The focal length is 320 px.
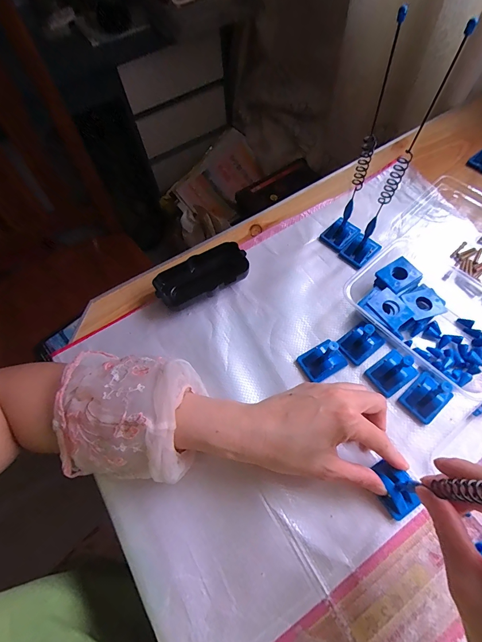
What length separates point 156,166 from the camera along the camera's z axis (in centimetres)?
106.2

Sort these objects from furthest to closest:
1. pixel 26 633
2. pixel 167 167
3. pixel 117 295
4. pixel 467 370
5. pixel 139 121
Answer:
pixel 167 167
pixel 139 121
pixel 117 295
pixel 467 370
pixel 26 633

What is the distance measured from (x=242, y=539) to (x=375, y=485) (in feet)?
0.40

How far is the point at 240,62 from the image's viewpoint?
41.03 inches

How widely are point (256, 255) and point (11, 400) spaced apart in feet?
0.97

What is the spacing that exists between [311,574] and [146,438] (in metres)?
0.17

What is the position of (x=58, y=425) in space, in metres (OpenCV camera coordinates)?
(-0.149, 0.085, 0.262)

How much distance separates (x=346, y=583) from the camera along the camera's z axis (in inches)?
10.20

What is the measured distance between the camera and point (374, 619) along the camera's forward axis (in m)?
0.25

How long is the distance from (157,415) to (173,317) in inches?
5.87

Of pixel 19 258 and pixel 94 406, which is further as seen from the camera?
pixel 19 258

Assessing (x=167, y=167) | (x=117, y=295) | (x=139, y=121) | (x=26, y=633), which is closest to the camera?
(x=26, y=633)

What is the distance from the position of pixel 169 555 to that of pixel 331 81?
1149 millimetres

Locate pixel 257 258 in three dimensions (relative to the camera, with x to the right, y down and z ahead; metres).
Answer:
(0.021, -0.078, 0.404)

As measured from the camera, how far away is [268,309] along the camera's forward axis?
375 mm

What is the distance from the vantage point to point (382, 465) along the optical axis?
29.3cm

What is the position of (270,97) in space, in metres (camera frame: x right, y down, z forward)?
(0.096, -0.727, 1.044)

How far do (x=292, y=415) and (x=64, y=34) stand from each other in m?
1.12

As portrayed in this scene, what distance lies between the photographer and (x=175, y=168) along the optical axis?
1.08 meters

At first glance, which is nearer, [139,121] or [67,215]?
[67,215]

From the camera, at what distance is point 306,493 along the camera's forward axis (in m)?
0.29

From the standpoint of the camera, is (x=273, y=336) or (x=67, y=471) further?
(x=273, y=336)

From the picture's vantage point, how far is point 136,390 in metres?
0.26
